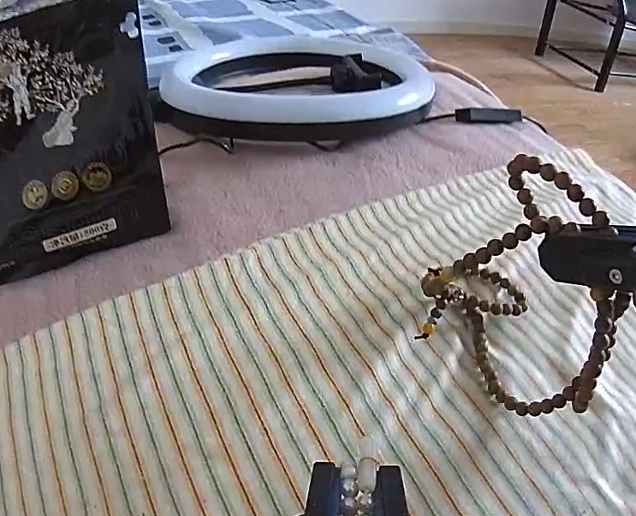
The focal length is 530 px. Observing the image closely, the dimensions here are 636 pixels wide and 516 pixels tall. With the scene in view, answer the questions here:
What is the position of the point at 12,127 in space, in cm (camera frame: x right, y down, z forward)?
(-17.3, -8.1, 25.9)

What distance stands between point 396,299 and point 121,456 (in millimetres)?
159

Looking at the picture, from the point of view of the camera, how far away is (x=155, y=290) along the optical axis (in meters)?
0.275

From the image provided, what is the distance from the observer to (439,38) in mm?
1755

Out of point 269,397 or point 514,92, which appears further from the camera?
point 514,92

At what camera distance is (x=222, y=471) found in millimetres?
200

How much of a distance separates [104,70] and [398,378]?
228 mm

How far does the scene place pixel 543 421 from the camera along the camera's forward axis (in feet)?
0.729

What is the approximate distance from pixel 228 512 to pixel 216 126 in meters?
0.291

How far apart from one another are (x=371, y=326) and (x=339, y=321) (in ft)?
0.055

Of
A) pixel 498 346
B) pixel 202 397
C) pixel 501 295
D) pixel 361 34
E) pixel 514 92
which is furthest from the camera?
pixel 514 92

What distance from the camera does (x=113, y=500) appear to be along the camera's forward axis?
188 millimetres

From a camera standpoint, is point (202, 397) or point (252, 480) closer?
point (252, 480)

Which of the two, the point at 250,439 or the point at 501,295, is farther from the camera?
the point at 501,295

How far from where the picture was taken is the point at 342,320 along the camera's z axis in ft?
0.873

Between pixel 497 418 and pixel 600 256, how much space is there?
10.0 centimetres

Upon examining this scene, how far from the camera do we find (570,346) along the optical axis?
257 millimetres

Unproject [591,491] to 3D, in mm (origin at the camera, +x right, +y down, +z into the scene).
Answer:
(122, 100, 195)

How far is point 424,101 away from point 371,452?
317mm

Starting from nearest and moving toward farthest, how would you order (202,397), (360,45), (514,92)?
(202,397)
(360,45)
(514,92)

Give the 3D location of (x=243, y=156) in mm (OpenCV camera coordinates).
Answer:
(-56, -78, 393)

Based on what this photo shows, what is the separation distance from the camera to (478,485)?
19.8 cm

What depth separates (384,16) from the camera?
1698 millimetres
